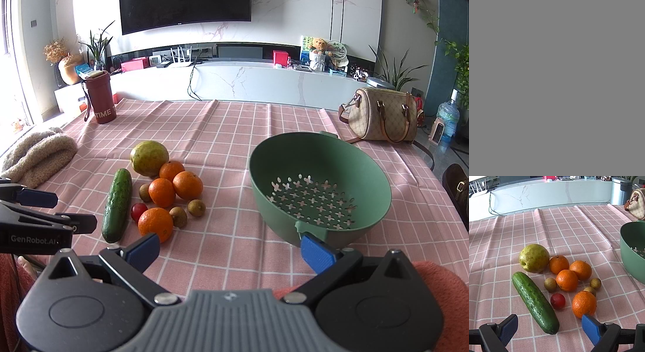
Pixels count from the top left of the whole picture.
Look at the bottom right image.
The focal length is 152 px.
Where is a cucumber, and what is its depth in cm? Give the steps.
Location: (535, 302)
Edge pixels: (527, 308), (545, 297)
Span in the image = √((545 − 527)² + (308 − 297)²) = 21 px
True span ≈ 3.6 cm
Distance = focal length × true span / span in the image = 152 × 3.6 / 21 = 26.1 cm
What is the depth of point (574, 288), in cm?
28.6
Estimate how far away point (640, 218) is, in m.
0.51
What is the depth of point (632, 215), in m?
0.55
